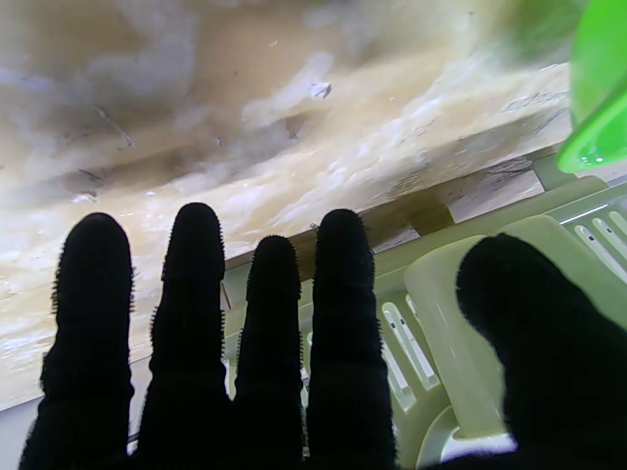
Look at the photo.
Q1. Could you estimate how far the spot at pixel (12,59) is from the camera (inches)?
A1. Depth: 2.9 inches.

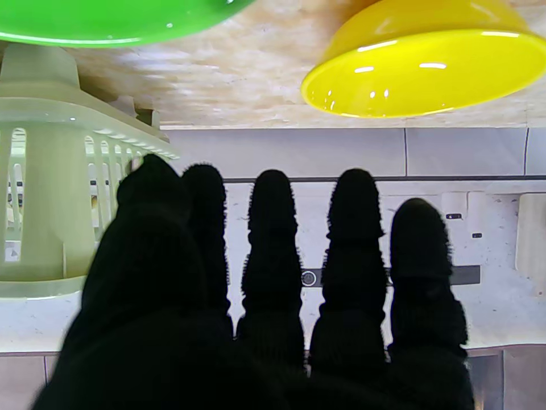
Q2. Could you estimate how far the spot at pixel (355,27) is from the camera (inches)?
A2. Depth: 6.5 inches.

